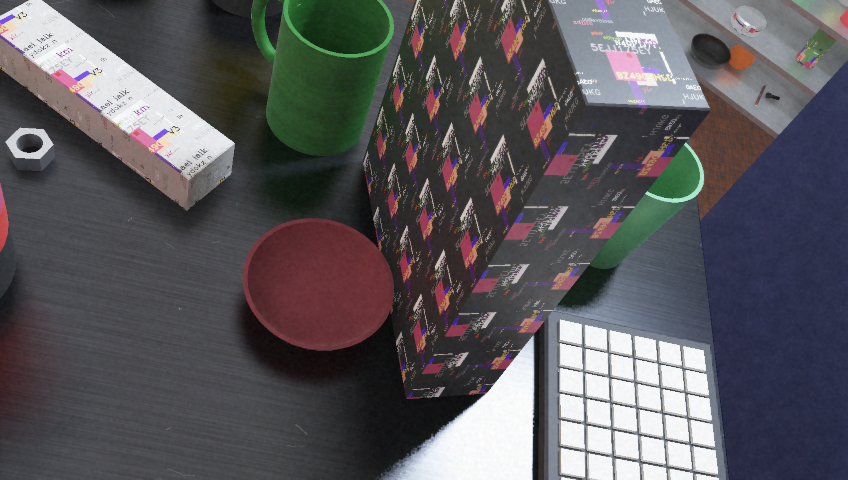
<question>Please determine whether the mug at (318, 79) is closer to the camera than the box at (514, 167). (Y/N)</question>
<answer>N</answer>
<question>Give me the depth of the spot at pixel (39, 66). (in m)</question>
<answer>0.582 m</answer>
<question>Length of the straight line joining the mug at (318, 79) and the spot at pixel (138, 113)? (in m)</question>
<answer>0.124 m</answer>
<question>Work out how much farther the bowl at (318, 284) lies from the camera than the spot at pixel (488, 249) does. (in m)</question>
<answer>0.160 m</answer>
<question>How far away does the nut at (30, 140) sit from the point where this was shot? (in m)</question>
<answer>0.583 m</answer>
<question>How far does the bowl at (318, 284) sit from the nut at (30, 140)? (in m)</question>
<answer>0.219 m</answer>
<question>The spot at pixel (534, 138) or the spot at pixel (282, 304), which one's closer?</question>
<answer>the spot at pixel (534, 138)</answer>
